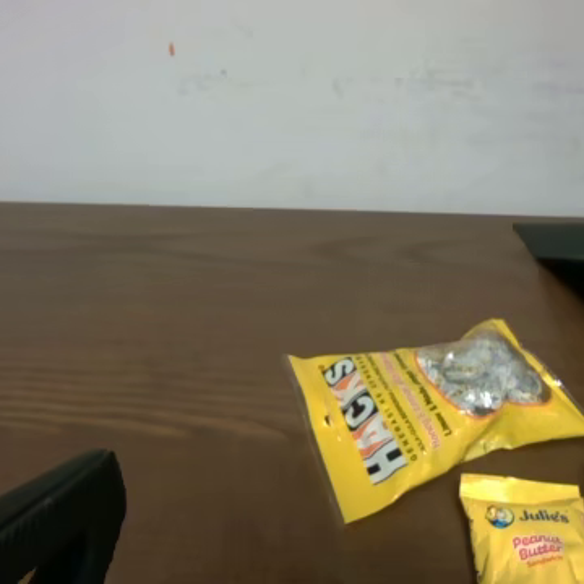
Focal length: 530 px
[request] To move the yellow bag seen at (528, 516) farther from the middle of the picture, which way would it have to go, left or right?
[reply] right
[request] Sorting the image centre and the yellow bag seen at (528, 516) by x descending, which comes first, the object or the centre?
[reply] the object
